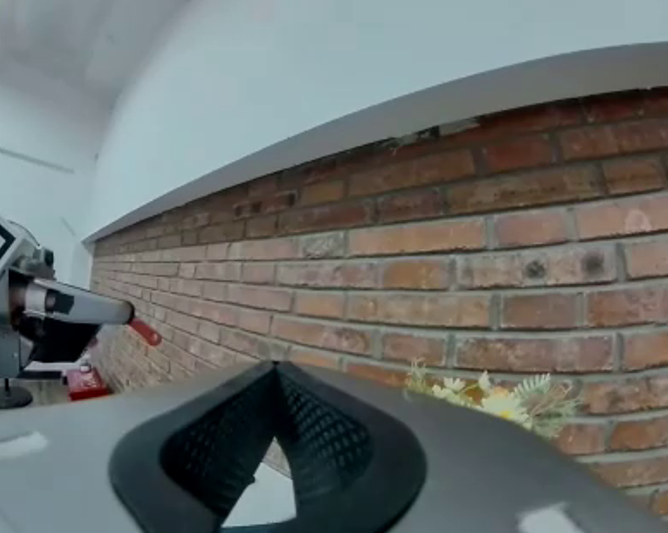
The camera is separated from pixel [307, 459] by 0.091 meters.
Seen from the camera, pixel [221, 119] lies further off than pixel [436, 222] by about 0.124 meters.
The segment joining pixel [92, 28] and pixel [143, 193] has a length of 2.189 meters.
